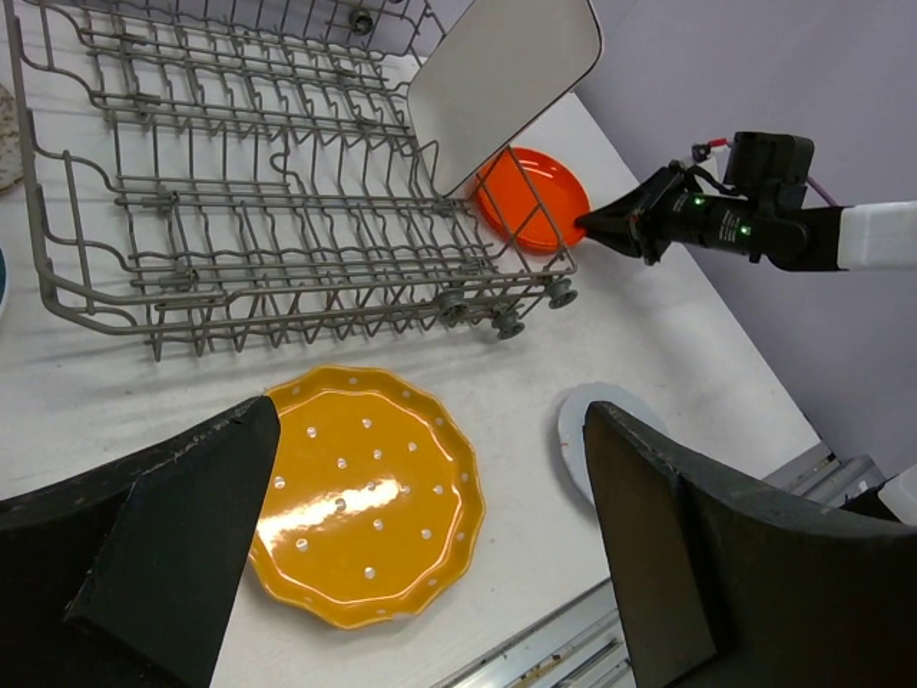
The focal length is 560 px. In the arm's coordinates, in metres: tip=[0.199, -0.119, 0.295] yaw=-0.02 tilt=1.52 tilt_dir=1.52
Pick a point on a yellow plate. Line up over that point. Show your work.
Yellow plate: at (366, 493)
Where the gripper would land: (245, 608)
Error right in the image ≈ 0.069 m
Error up in the image ≈ 0.086 m
Image right, in the arm's axes = (cos(yaw), sin(yaw)) = (cos(-0.02), sin(-0.02)) = (1.000, -0.020)
Image up, in the arm's axes = (-sin(yaw), cos(yaw)) = (0.020, 1.000)
Move = error right × image right + error up × image up = 0.069 × (1.000, -0.020) + 0.086 × (0.020, 1.000) = (0.071, 0.085) m
New position = tip + move = (0.199, -0.119) + (0.071, 0.085) = (0.270, -0.034) m
Length of the move = √(0.071² + 0.085²) = 0.111 m
Lined up before the move (within 0.02 m)? 0.111 ≥ 0.02, so no
